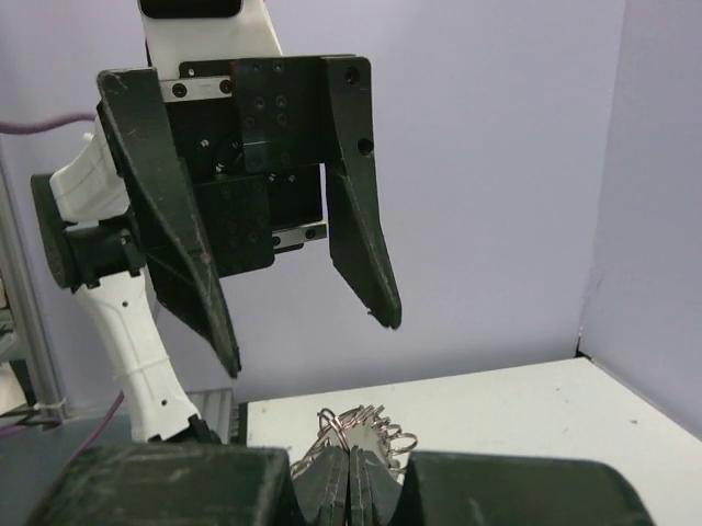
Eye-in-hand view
For this image, is the camera closer to the spot at [166, 356] or not, when compared with the spot at [125, 90]? Yes or no?
no
Say the depth of the spot at [567, 173]. Measure in centimetres. Roughly is fine.
79 cm
Where along the depth axis is the spot at [694, 98], counting from the camera? Measure in centimetres. Roughly is fine.
64 cm
